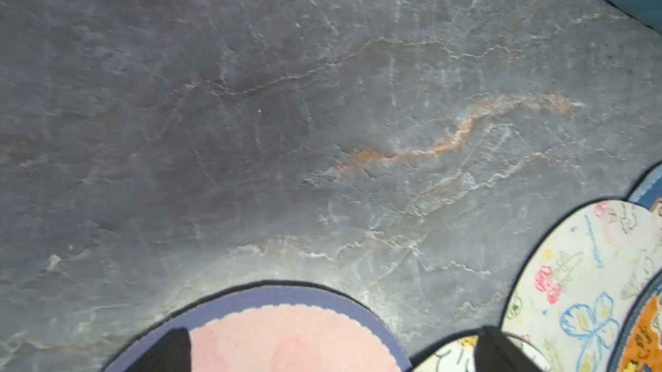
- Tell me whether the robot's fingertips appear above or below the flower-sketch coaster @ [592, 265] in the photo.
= Below.
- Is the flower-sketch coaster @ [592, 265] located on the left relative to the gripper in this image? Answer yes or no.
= No.
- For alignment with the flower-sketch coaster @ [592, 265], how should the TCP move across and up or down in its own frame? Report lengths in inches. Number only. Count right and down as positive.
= 7.4, 2.8
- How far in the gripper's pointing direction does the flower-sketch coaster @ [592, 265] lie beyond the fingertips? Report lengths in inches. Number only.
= 4.2
